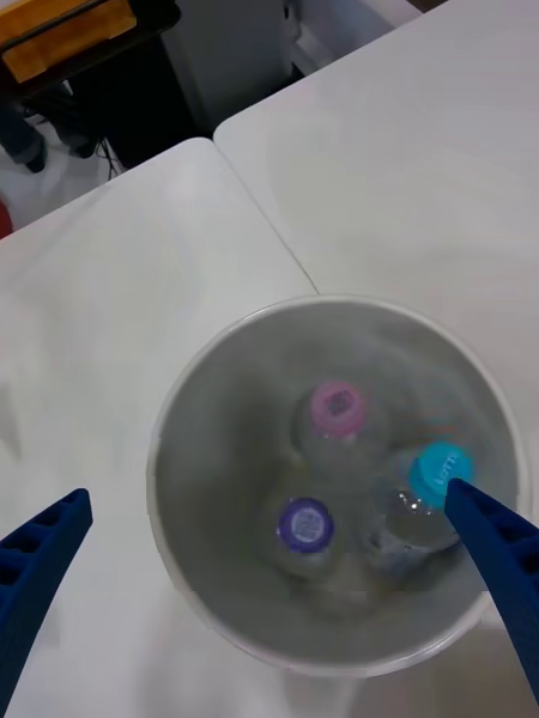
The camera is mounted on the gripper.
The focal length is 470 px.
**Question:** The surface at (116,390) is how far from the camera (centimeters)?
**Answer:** 56.6 centimeters

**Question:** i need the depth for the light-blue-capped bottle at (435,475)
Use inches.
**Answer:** 10.7 inches

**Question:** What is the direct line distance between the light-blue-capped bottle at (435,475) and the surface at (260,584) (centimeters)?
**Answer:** 14.8 centimeters

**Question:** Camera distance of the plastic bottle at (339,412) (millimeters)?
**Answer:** 276 millimeters

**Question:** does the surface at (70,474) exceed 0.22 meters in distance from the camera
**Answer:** Yes

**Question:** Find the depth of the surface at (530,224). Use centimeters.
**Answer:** 55.9 centimeters

